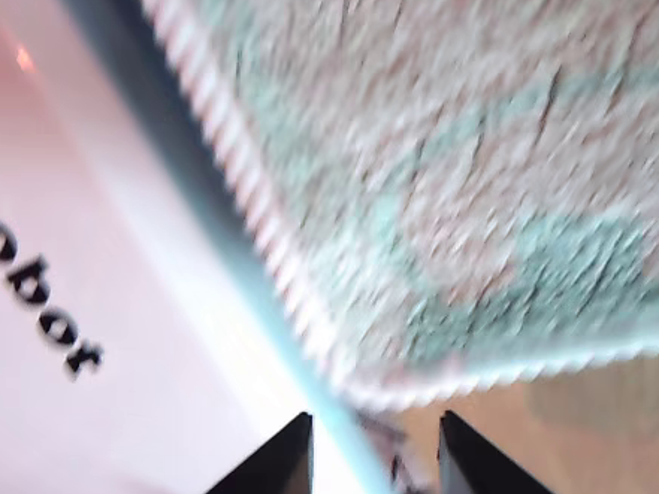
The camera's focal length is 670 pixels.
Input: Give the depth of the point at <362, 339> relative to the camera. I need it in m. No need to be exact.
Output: 0.20
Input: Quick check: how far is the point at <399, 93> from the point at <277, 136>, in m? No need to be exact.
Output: 0.03
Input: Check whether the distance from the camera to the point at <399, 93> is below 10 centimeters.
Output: No
